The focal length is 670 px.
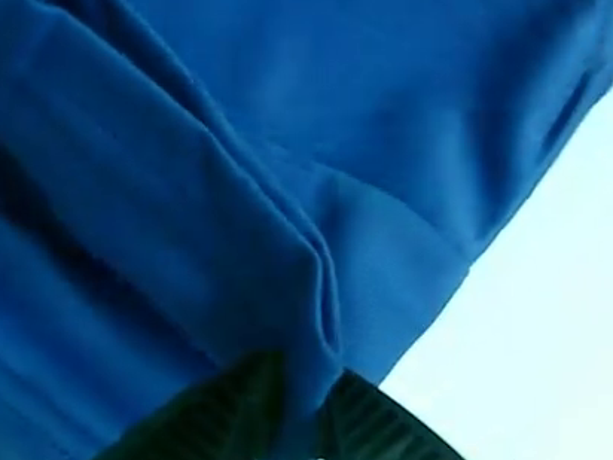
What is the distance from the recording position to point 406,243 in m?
0.169

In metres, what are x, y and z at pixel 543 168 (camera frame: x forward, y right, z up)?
(0.177, 0.063, 0.016)

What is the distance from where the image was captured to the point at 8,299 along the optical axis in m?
0.157

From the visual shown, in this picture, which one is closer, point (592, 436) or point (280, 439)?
point (280, 439)

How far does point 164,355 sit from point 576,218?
4.55 inches

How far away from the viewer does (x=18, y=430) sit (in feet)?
0.514

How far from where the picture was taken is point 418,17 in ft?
0.574

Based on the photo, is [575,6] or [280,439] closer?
[280,439]

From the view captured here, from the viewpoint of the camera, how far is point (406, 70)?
17.5 centimetres

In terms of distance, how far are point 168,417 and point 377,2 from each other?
11.6 cm

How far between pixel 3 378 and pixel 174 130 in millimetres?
70

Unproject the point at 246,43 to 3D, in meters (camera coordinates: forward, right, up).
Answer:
(0.169, -0.015, 0.045)

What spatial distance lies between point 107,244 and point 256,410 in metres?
0.063

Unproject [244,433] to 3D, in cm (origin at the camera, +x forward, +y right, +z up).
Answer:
(11.1, -1.0, -3.4)

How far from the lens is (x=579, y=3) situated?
17.1cm

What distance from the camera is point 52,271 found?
15.9cm

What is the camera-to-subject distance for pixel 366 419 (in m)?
0.110

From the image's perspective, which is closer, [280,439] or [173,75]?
[280,439]

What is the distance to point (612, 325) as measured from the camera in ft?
0.609

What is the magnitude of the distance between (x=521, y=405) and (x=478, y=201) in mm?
59

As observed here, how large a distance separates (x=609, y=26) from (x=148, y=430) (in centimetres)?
14.8
